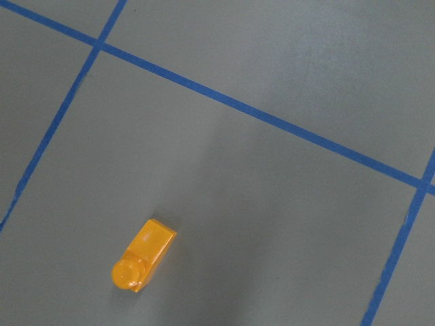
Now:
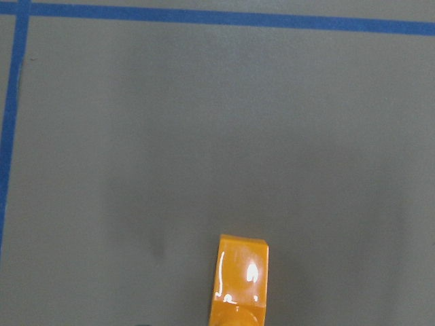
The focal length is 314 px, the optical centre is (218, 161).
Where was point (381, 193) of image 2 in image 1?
[258, 233]
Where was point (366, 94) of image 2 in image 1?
[274, 169]
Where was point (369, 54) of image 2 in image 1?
[287, 146]
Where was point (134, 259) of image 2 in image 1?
[99, 212]
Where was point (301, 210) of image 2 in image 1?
[206, 224]
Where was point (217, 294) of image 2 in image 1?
[130, 246]
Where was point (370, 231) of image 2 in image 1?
[242, 254]
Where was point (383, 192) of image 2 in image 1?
[259, 233]
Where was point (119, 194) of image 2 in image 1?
[106, 171]
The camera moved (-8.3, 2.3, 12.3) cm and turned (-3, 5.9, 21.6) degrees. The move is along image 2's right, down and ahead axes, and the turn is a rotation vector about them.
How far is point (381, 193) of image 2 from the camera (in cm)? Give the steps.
Same point in image 1: (258, 233)
Lens distortion: small
With the camera's turn undone = (258, 233) rotated by (3, -5.9, -21.6) degrees = (246, 202)
Disparity in x = 246 - 381 = -135 px
Pixels from centre = 246 - 218 = 28 px
Depth = (focal length * move right - pixels from centre * move ahead) / disparity = (314 * (-8.3) - 28 * 12.3) / (-135) = (-2606.2 - 344.4) / (-135) = -2950.6 / (-135) = 21.9 cm
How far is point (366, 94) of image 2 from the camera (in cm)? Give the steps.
Same point in image 1: (274, 169)
Lens distortion: small
With the camera's turn undone = (274, 169) rotated by (3, -5.9, -21.6) degrees = (238, 138)
Disparity in x = 238 - 366 = -128 px
Pixels from centre = 238 - 218 = 20 px
Depth = (focal length * move right - pixels from centre * move ahead) / disparity = (314 * (-8.3) - 20 * 12.3) / (-128) = (-2606.2 - 246) / (-128) = -2852.2 / (-128) = 22.3 cm
